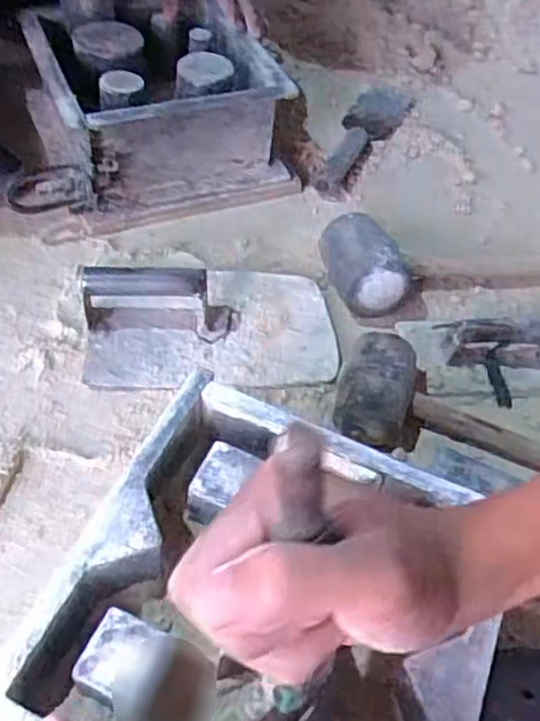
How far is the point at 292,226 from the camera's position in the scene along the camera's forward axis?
0.786 meters

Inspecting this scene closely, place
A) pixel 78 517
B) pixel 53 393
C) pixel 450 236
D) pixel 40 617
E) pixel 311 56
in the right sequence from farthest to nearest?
pixel 311 56, pixel 450 236, pixel 53 393, pixel 78 517, pixel 40 617

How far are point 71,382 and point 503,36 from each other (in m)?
0.931

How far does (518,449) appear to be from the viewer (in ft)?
2.037

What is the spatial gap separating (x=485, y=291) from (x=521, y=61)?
0.533m

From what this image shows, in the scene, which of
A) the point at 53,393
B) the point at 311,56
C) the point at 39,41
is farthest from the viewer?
the point at 311,56

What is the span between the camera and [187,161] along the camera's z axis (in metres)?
0.742

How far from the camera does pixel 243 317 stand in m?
0.678

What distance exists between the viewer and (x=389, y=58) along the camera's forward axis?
39.46 inches

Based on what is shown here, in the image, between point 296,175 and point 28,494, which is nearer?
point 28,494

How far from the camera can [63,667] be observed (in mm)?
415

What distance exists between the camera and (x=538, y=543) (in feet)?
0.886

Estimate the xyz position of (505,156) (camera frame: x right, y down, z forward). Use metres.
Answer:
(0.307, -0.267, 0.927)

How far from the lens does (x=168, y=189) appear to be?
747mm

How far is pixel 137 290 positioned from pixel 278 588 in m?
0.437

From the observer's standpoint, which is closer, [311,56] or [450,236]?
[450,236]

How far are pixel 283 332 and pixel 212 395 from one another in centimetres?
21.2

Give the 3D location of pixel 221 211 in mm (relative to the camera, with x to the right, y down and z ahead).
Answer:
(-53, -162, 770)

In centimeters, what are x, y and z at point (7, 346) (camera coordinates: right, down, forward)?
(-23.4, -1.3, 64.0)

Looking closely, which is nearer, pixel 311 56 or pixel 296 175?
pixel 296 175

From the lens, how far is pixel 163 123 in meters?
0.691

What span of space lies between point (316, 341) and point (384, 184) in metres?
0.273

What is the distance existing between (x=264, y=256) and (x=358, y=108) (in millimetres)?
313
